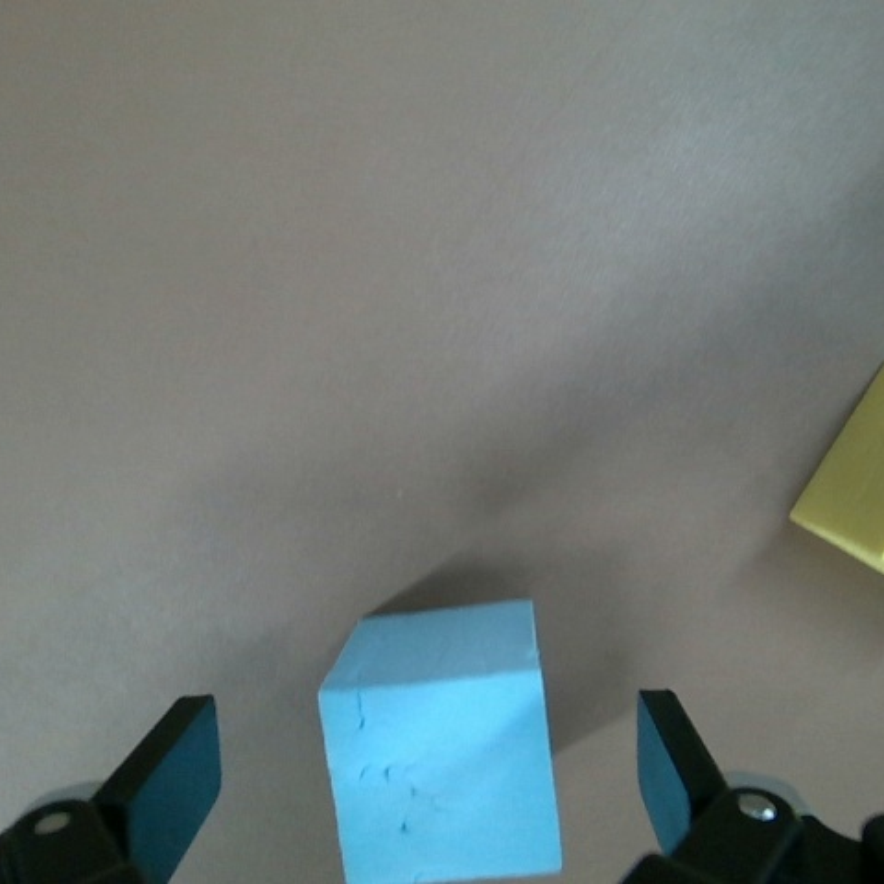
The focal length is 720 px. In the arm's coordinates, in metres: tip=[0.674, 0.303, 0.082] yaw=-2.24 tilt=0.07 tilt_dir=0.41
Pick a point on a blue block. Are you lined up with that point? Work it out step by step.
Blue block: at (431, 695)
Spot straight below the gripper: (457, 596)
Error right in the image: about -0.003 m
Error up in the image: about -0.012 m
Image right, in the arm's axes = (cos(yaw), sin(yaw)) = (cos(-2.24), sin(-2.24)) = (-0.620, -0.784)
Image up, in the arm's axes = (-sin(yaw), cos(yaw)) = (0.784, -0.620)
Move = error right * image right + error up * image up = -0.003 * (-0.620, -0.784) + (-0.012) * (0.784, -0.620) = (-0.008, 0.010) m
Target = tip + move = (0.674, 0.303) + (-0.008, 0.010) = (0.666, 0.313) m
Distance to move = sqrt((-0.008)^2 + 0.010^2) = 0.013 m
Lined up (within 0.02 m)? 0.013 < 0.02, so yes
